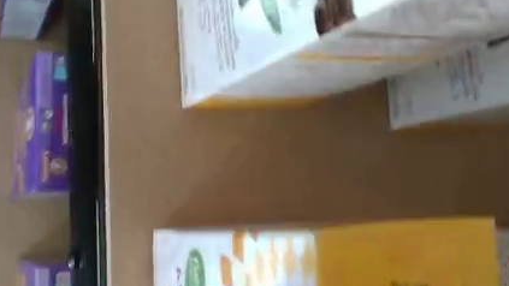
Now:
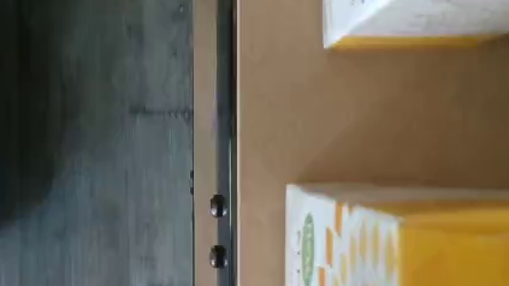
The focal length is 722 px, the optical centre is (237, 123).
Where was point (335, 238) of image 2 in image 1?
[234, 262]
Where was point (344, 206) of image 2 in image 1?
[245, 232]
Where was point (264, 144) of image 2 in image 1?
[133, 195]
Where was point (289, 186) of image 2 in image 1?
[157, 232]
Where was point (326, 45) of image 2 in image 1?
[186, 103]
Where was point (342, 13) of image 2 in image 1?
[207, 77]
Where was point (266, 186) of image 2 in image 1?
[136, 234]
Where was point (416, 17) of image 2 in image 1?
[276, 81]
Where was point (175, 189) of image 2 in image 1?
out of view
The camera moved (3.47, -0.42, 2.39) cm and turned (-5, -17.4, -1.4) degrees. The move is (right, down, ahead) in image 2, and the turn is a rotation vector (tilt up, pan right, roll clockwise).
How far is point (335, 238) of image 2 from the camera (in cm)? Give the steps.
Same point in image 1: (234, 262)
Lens distortion: small
Without the rotation = (234, 262) rotated by (5, 17.4, 1.4) degrees = (456, 205)
Shift in x = 456 - 335 = 121 px
Pixels from centre = 456 - 237 = 219 px
Depth = (focal length * move right - pixels from centre * move ahead) / shift = (722 * 3.47 - 219 * 2.39) / 121 = (2505.34 - 523.41) / 121 = 1981.93 / 121 = 16.4 cm
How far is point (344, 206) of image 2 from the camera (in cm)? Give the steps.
Same point in image 1: (245, 232)
Lens distortion: small
Without the rotation = (245, 232) rotated by (5, 17.4, 1.4) degrees = (469, 175)
Shift in x = 469 - 344 = 125 px
Pixels from centre = 469 - 237 = 232 px
Depth = (focal length * move right - pixels from centre * move ahead) / shift = (722 * 3.47 - 232 * 2.39) / 125 = (2505.34 - 554.48) / 125 = 1950.86 / 125 = 15.6 cm
